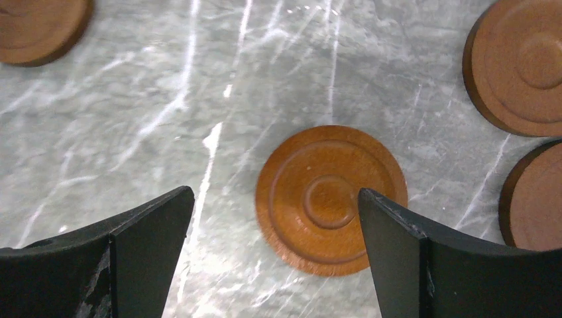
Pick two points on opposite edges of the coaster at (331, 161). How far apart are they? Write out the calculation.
Physical size ≈ 11.2 cm
Opposite edges: (287, 262), (367, 134)
Size in pixels = sqrt((367 - 287)^2 + (262 - 134)^2) = 151 px
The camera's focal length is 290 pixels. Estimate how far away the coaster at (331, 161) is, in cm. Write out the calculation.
Depth = focal length * physical size / size in pixels = 290 * 11.2 / 151 = 21.5 cm
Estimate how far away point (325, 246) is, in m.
0.213
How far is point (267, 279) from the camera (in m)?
0.220
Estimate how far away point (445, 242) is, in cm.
7.4
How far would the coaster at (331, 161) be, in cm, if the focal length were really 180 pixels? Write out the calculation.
Depth = focal length * physical size / size in pixels = 180 * 11.2 / 151 = 13.4 cm
